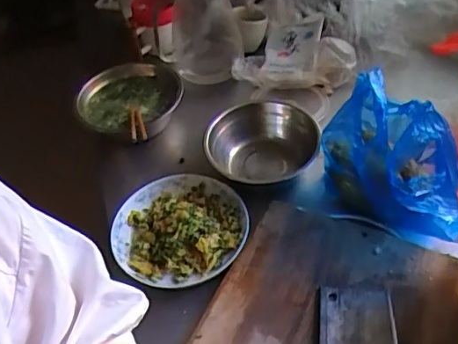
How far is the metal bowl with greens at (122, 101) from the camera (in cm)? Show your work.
Endpoints: (75, 101), (181, 101)
Real size ≈ 19.3 cm
Size in the image = 181 − 75 = 106 px
Focal length ≈ 490 px
Depth = focal length × real size / size in the image = 490 × 19.3 / 106 = 89.2 cm
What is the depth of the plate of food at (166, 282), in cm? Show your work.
Endpoints: (110, 231), (249, 231)
Real size ≈ 20.3 cm
Size in the image = 249 − 110 = 139 px
Depth = focal length × real size / size in the image = 490 × 20.3 / 139 = 71.6 cm
